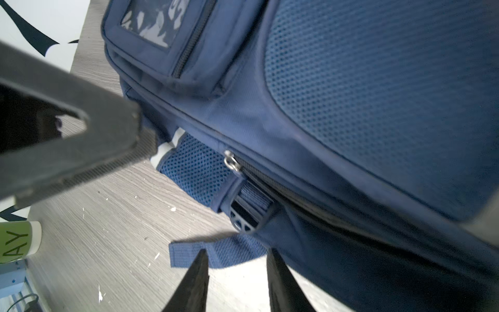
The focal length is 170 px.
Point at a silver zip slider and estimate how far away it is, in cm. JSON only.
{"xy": [231, 162], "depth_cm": 11.5}
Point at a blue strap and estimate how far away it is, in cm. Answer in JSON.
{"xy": [216, 253], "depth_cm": 17.0}
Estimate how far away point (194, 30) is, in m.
0.127
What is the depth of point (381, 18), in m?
0.069
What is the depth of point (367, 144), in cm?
7.1
